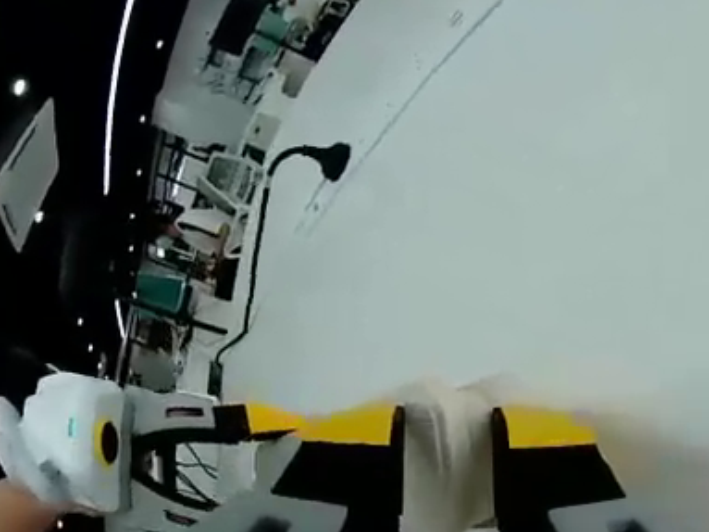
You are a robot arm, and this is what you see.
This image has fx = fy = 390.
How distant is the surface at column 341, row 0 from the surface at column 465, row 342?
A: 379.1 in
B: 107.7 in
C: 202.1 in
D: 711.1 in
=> C
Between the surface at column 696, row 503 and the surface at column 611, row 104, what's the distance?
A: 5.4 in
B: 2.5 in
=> A
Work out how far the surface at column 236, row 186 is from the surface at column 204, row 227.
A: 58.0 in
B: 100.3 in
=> A
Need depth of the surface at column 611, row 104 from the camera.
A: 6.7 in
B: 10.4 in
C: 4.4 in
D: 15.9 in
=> C
